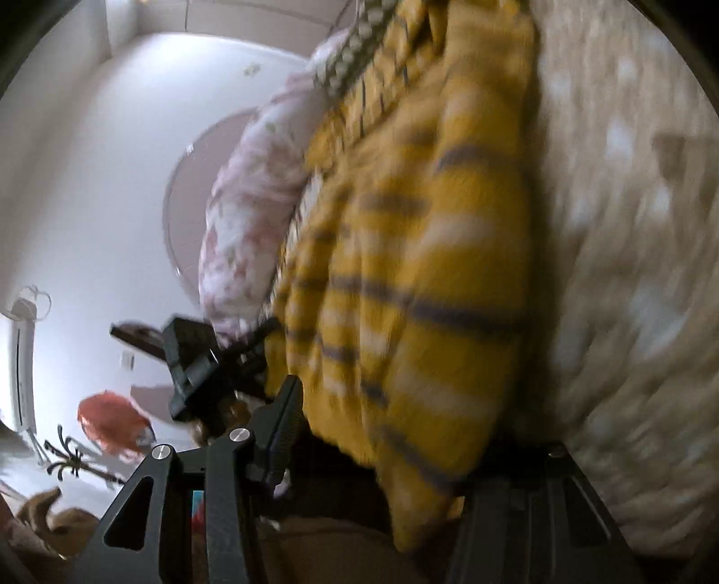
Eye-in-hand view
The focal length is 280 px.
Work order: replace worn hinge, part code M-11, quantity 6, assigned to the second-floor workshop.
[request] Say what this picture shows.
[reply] It shows a room seen at an angle, with a yellow striped cloth, other patterned soft furnishings and black gripper parts in the foreground.
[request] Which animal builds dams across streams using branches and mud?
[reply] The beaver
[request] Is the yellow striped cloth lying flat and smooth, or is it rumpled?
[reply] Rumpled, with loose folds
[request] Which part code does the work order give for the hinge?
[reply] M-11
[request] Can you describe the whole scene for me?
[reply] A tilted, wide-angle view shows a yellow striped cloth lying across the middle, beside a thick, cream-coloured textured surface. Behind it are a floral pink and white fabric item, a green and white patterned one and a pale wall. Black gripper parts show along the bottom, and a reddish-orange object is at the lower left.
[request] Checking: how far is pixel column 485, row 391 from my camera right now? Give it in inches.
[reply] 3.0
